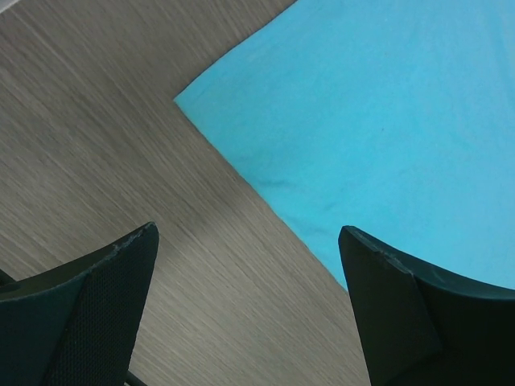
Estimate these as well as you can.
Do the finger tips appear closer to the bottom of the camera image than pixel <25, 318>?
No.
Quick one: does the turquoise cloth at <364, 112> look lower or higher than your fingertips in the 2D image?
In the 2D image, the turquoise cloth at <364, 112> appears higher than the fingertips.
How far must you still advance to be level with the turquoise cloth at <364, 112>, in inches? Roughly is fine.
About 7 in along the axis.
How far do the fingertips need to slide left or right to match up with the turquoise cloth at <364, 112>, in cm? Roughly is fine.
11 cm to the right, more or less.
